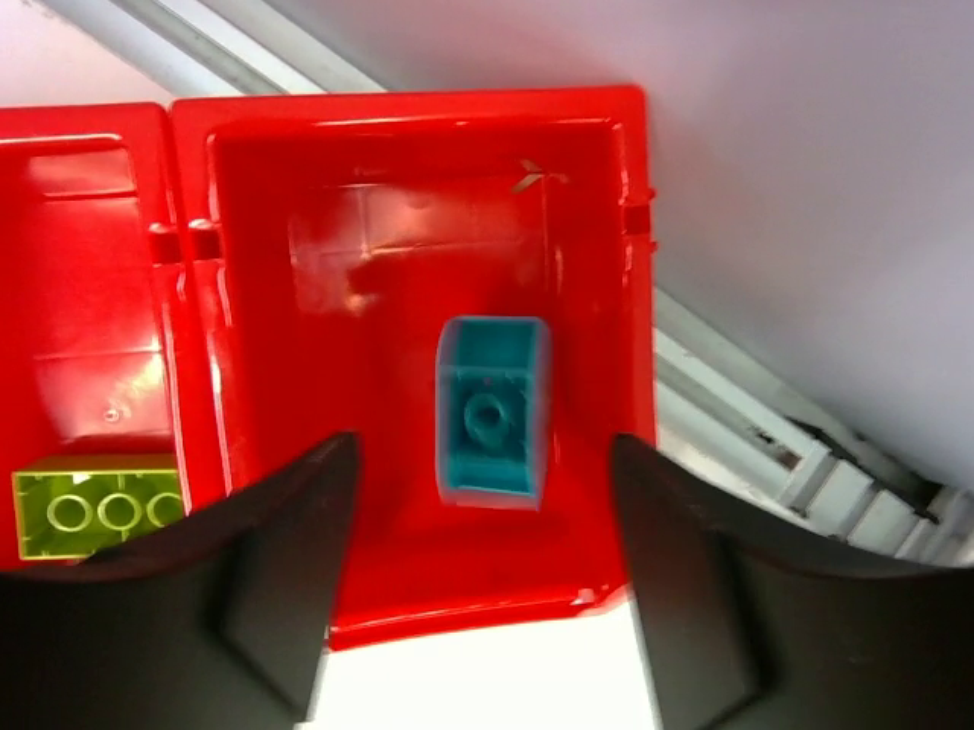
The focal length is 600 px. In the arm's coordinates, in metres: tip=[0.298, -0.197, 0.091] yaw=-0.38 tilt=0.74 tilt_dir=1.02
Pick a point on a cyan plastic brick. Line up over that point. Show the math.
Cyan plastic brick: at (492, 358)
Going straight down, the gripper lands at: (463, 409)
Gap right in the image ≈ 0.010 m
Gap up in the image ≈ 0.016 m
Image right, in the arm's axes = (cos(yaw), sin(yaw)) = (cos(-0.38), sin(-0.38)) = (0.929, -0.371)
Image up, in the arm's axes = (-sin(yaw), cos(yaw)) = (0.371, 0.929)
Move = gap right * image right + gap up * image up = 0.010 * (0.929, -0.371) + 0.016 * (0.371, 0.929) = (0.015, 0.011) m
New position = tip + move = (0.298, -0.197) + (0.015, 0.011) = (0.313, -0.186) m
Distance to move = sqrt(0.015^2 + 0.011^2) = 0.019 m
Lined up before moving (within 0.02 m)? 0.019 < 0.02, so yes
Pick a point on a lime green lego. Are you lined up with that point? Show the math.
Lime green lego: at (82, 505)
Going straight down, the gripper lands at: (463, 409)
Gap right in the image ≈ -0.128 m
Gap up in the image ≈ -0.033 m
Image right, in the arm's axes = (cos(yaw), sin(yaw)) = (cos(-0.38), sin(-0.38)) = (0.929, -0.371)
Image up, in the arm's axes = (-sin(yaw), cos(yaw)) = (0.371, 0.929)
Move = gap right * image right + gap up * image up = -0.128 * (0.929, -0.371) + (-0.033) * (0.371, 0.929) = (-0.131, 0.017) m
New position = tip + move = (0.298, -0.197) + (-0.131, 0.017) = (0.167, -0.180) m
Distance to move = sqrt((-0.131)^2 + 0.017^2) = 0.132 m
Lined up (within 0.02 m)? 0.132 >= 0.02, so no
